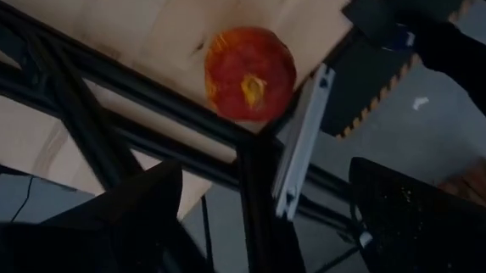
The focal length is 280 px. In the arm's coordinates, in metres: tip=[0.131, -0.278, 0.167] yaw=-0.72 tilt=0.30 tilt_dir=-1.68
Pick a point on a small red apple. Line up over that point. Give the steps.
Small red apple: pixel (250, 71)
Where the gripper would land: (234, 68)
Error right in the image ≈ 0.011 m
Error up in the image ≈ -0.002 m
Image right, in the arm's axes = (cos(yaw), sin(yaw)) = (cos(-0.72), sin(-0.72)) = (0.752, -0.659)
Image up, in the arm's axes = (-sin(yaw), cos(yaw)) = (0.659, 0.752)
Move = error right × image right + error up × image up = 0.011 × (0.752, -0.659) + (-0.002) × (0.659, 0.752) = (0.007, -0.009) m
New position = tip + move = (0.131, -0.278) + (0.007, -0.009) = (0.138, -0.287) m
Length of the move = √(0.007² + (-0.009)²) = 0.011 m
Lined up before moving (within 0.02 m)? 0.011 < 0.02, so yes
